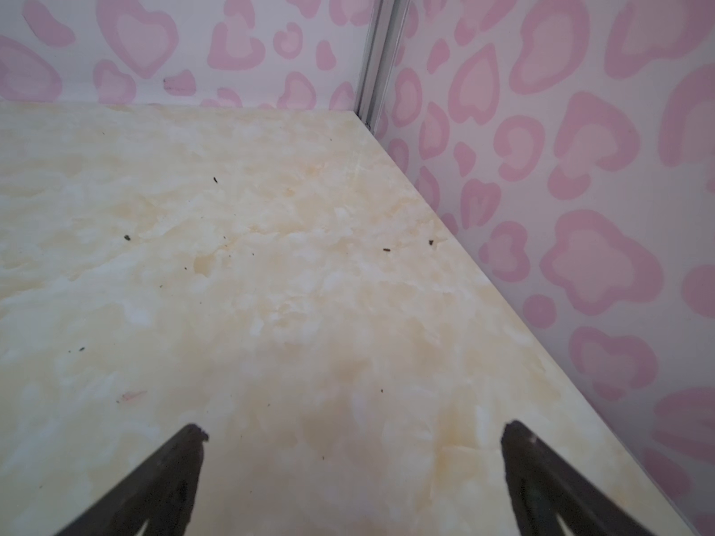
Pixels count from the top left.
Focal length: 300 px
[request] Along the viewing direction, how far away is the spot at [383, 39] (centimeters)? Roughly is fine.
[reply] 42 centimeters.
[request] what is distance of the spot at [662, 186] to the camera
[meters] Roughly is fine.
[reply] 0.22 meters.
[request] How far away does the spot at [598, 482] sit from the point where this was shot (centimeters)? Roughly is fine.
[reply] 19 centimeters.
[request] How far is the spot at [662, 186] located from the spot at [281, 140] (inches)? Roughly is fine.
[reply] 14 inches.
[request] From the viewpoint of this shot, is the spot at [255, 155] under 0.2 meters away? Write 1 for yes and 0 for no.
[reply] 0
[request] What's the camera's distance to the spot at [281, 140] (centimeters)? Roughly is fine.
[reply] 36 centimeters.
